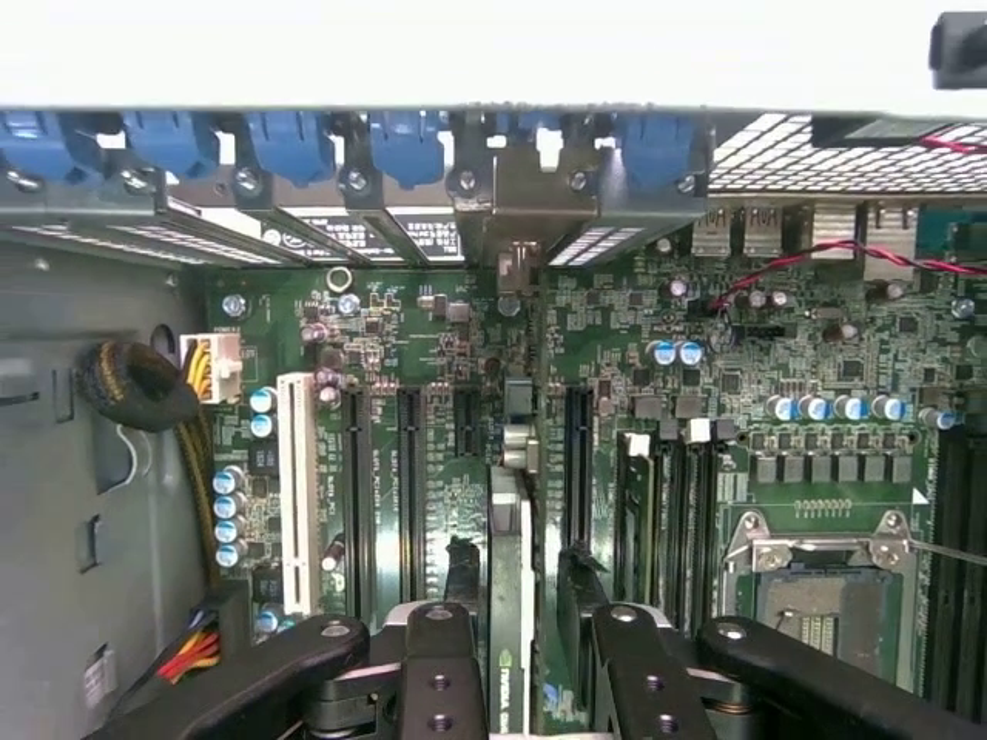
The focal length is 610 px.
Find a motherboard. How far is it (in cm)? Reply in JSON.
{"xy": [434, 423], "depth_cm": 22.6}
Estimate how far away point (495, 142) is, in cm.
11.2
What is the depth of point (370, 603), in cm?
22.8
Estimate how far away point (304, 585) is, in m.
0.21
